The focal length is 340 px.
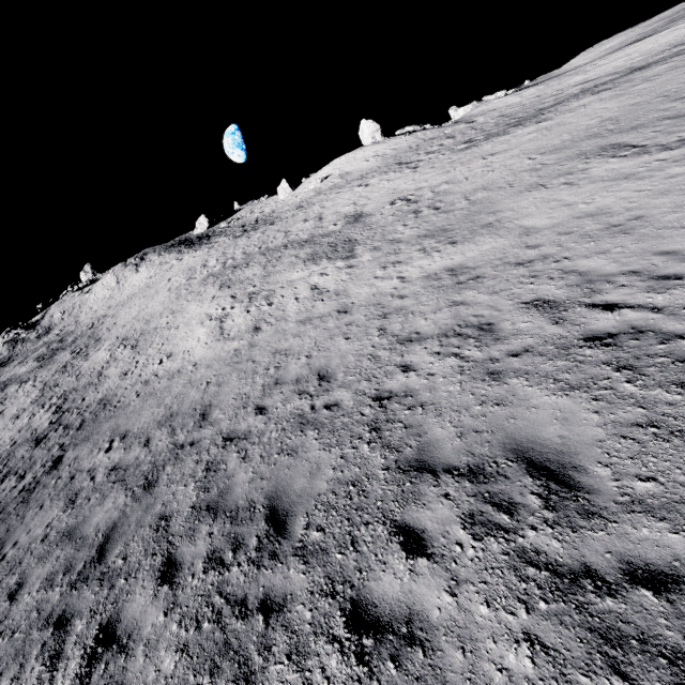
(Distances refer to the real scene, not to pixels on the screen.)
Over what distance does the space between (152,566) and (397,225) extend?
16.8 m

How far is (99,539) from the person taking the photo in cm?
721

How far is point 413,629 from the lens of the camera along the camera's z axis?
11.6 ft

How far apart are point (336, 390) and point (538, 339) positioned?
14.8 ft

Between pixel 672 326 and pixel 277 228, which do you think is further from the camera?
pixel 277 228

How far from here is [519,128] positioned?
22672 mm

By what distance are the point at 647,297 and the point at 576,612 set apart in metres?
5.86

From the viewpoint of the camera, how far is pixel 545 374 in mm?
5867

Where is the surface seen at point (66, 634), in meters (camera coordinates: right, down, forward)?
(-4.33, 4.58, 5.38)

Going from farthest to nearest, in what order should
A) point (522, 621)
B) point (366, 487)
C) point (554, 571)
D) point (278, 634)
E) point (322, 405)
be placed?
point (322, 405) > point (366, 487) > point (278, 634) > point (554, 571) > point (522, 621)

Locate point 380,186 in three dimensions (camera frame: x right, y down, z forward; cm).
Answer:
(309, -1267, 2788)

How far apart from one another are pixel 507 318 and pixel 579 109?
20033 mm

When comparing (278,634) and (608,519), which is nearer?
(608,519)

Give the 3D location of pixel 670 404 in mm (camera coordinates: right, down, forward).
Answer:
(4239, 795, 4426)

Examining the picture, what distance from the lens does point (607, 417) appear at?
4645mm

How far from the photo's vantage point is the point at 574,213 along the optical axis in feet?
35.1

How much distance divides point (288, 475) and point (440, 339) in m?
4.62

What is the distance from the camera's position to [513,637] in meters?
3.14

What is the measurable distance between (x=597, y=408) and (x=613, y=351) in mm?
1399

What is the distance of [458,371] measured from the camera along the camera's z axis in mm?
6984

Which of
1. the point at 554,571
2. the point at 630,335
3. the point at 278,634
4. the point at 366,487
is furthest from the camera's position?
the point at 630,335

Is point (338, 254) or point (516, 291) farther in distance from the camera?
point (338, 254)

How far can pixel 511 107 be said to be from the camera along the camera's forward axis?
33125 millimetres
